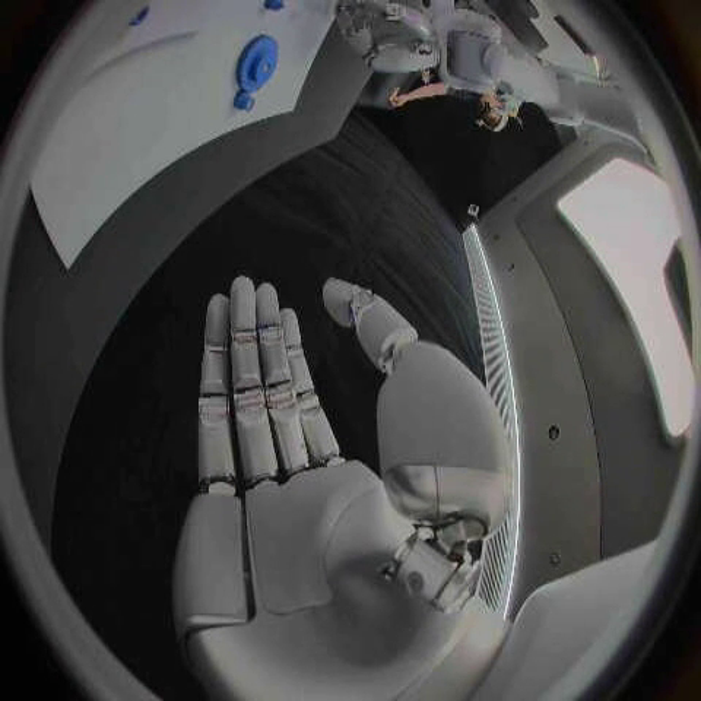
**Question:** Depth reading at the spot at column 451, row 162?
**Answer:** 2.05 meters

**Question:** i need the depth for the spot at column 478, row 180
**Answer:** 2.06 meters

**Question:** Estimate the camera's range to the spot at column 419, row 275.
**Answer:** 1.27 meters

**Question:** Quick one: the spot at column 498, row 341 or the spot at column 408, row 307, which is farther out from the camera?
**Answer:** The spot at column 498, row 341

**Question:** how about the spot at column 246, row 181, is it farther than 0.61 meters from the camera
(yes/no)
**Answer:** No

**Question:** What's the z-distance of the spot at column 397, row 243 from the camera?
**Answer:** 1.21 meters

**Question:** I need the actual distance from the spot at column 246, row 181 to the spot at column 419, row 275, not the on-screen one.
**Answer:** 1.22 meters

